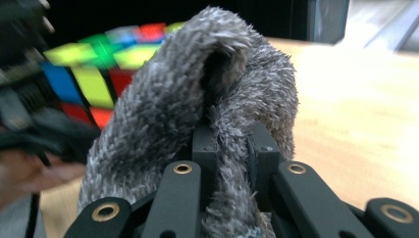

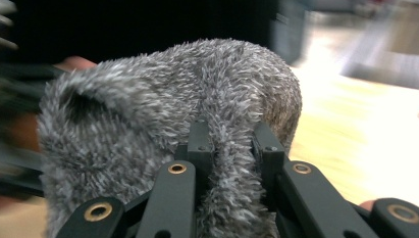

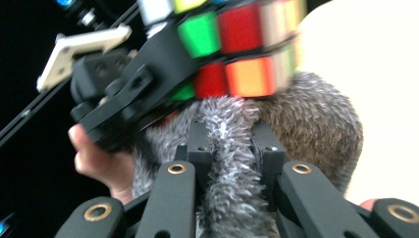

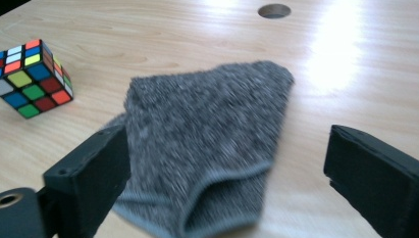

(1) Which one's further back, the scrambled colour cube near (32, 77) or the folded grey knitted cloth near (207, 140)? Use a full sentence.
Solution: Comparing the scrambled colour cube near (32, 77) with the folded grey knitted cloth near (207, 140), the object at greater depth is the scrambled colour cube.
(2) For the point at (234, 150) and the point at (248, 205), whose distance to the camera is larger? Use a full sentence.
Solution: Between the point at (234, 150) and the point at (248, 205), the more distant from the lens is the point at (234, 150).
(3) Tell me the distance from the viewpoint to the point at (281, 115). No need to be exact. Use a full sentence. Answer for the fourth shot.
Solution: In camera coordinates, the point at (281, 115) has a depth of 8 in.
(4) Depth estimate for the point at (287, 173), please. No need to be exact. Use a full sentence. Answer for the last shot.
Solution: The camera is separated from the point at (287, 173) by 7 in.
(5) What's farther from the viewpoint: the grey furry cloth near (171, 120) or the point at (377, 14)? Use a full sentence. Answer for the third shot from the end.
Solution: Ranking the grey furry cloth near (171, 120) and the point at (377, 14) by depth, the farther comes out as the point at (377, 14).
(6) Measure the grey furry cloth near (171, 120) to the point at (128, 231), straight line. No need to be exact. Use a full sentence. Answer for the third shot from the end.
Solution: The grey furry cloth near (171, 120) and the point at (128, 231) sit about 2 in from each other.
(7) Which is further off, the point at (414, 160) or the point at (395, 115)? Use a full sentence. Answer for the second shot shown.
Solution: Between the point at (414, 160) and the point at (395, 115), the one lying at greater depth is the point at (395, 115).
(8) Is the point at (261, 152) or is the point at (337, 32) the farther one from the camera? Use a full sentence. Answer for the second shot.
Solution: Between the point at (261, 152) and the point at (337, 32), the more distant from the lens is the point at (337, 32).
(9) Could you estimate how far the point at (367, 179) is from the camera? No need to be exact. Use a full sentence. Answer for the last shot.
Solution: The distance between the lens and the point at (367, 179) is 3 in.
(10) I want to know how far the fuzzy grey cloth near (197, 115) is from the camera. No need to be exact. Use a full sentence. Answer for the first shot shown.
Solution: The fuzzy grey cloth near (197, 115) sits 3 in from the camera.
